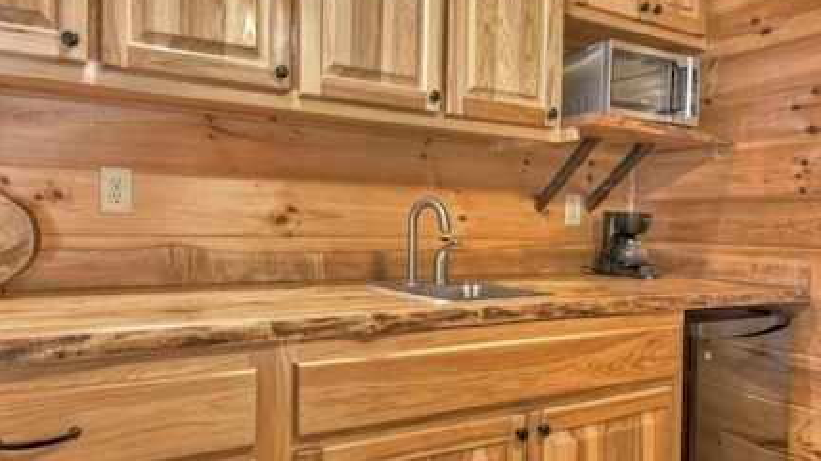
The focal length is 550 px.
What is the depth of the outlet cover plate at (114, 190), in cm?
148.3
